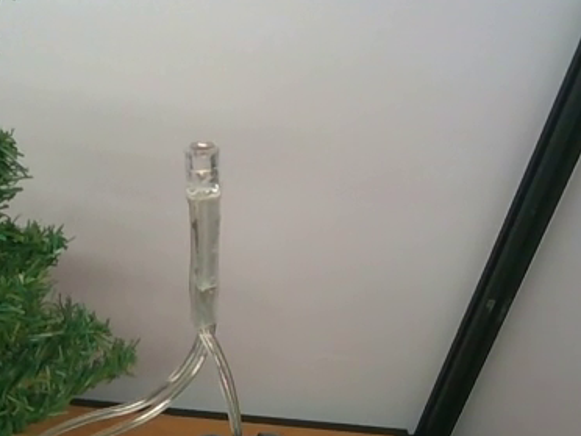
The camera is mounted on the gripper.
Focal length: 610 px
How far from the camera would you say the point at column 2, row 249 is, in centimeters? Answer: ~31.0cm
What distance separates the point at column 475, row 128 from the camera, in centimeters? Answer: ~60.5cm
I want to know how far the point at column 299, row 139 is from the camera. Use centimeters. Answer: ~58.3cm
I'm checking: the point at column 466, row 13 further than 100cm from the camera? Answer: No
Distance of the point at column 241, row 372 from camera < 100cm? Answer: Yes
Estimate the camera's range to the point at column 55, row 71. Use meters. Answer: ~0.524m
